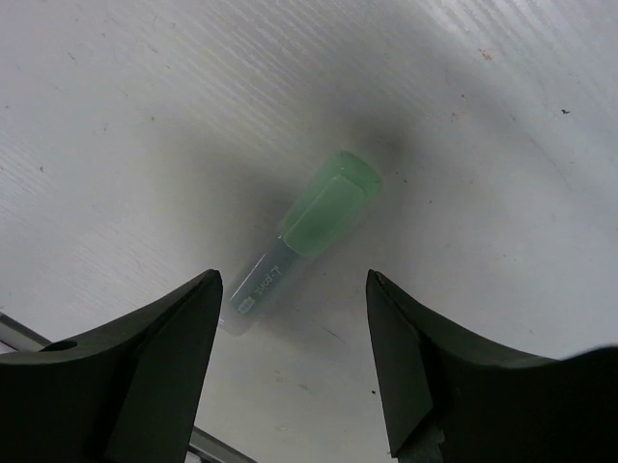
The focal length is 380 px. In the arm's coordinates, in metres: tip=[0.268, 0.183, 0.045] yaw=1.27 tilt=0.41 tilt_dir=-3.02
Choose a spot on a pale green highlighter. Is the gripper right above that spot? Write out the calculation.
Pale green highlighter: pixel (344, 187)
Going straight down, the gripper lands at: (302, 253)
Error right in the picture ≈ 0.016 m
Error up in the picture ≈ 0.031 m
Picture right, in the arm's axes = (cos(yaw), sin(yaw)) = (cos(1.27), sin(1.27)) = (0.296, 0.955)
Picture up, in the arm's axes = (-sin(yaw), cos(yaw)) = (-0.955, 0.296)
Move = error right × picture right + error up × picture up = 0.016 × (0.296, 0.955) + 0.031 × (-0.955, 0.296) = (-0.025, 0.024) m
New position = tip + move = (0.268, 0.183) + (-0.025, 0.024) = (0.243, 0.207) m
Distance to move = √((-0.025)² + 0.024²) = 0.035 m
Lined up (within 0.02 m)? 0.035 ≥ 0.02, so no
